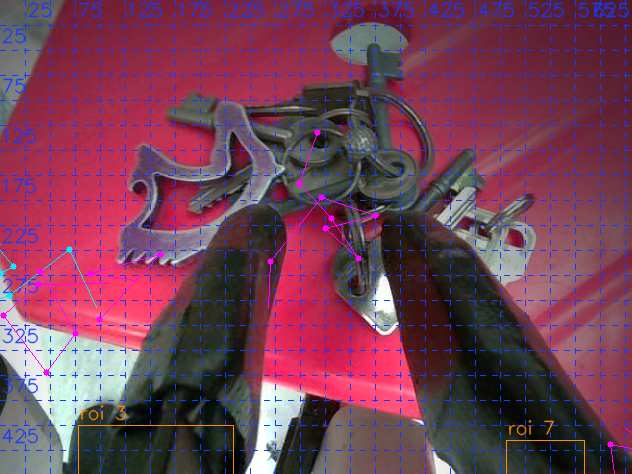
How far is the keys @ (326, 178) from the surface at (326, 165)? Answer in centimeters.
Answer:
0.4cm.
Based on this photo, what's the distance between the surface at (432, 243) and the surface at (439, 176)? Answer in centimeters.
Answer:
5.7cm.
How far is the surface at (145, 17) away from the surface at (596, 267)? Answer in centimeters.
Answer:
18.8cm.
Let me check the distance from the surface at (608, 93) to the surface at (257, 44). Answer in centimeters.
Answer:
12.7cm.
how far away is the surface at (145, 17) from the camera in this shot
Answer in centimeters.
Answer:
16.3cm.
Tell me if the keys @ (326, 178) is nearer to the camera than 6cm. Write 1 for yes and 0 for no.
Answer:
0
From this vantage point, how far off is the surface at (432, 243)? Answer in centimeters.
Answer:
7.4cm.
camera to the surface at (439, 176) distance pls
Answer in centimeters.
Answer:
12.4cm.
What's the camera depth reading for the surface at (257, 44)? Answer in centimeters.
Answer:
15.6cm.
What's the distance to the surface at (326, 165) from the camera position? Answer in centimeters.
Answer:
12.1cm.
